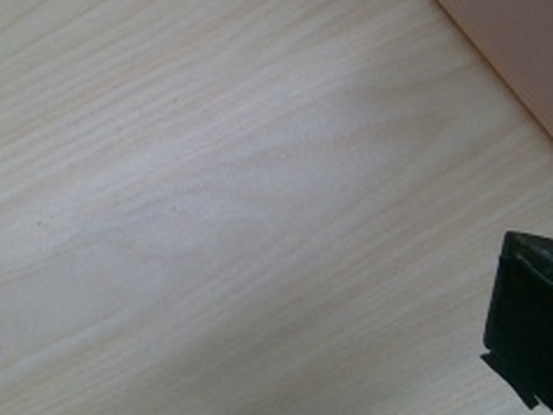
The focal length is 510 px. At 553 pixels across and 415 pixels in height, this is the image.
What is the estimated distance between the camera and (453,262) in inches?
6.73

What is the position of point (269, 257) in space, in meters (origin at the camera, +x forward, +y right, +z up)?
(0.173, -0.003, -0.017)

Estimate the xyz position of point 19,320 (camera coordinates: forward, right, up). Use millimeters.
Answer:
(169, -92, -41)

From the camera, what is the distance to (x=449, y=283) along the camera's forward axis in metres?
0.169

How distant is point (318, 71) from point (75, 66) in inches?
3.84

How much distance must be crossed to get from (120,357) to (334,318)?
0.073 m

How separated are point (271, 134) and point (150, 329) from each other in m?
0.082

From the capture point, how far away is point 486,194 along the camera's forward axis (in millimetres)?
178

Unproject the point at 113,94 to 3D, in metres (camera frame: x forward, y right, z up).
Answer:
(0.195, -0.065, 0.045)

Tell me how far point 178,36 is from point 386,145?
92mm

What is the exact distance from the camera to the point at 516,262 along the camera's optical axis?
0.091 m

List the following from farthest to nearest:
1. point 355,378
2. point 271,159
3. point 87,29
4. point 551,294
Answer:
point 87,29 > point 271,159 > point 355,378 > point 551,294

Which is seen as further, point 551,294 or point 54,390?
point 54,390

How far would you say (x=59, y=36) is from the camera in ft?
0.670

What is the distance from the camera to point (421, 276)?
0.170m

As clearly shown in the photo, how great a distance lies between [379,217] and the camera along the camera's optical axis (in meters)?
0.176

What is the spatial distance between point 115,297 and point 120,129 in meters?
0.065

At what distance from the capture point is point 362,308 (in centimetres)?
16.8

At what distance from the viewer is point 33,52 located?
0.664 feet

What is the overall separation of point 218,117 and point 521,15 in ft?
0.325

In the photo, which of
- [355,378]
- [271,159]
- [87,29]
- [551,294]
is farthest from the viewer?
[87,29]

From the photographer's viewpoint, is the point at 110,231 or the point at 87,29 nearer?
the point at 110,231

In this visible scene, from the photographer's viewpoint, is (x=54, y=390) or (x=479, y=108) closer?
(x=54, y=390)
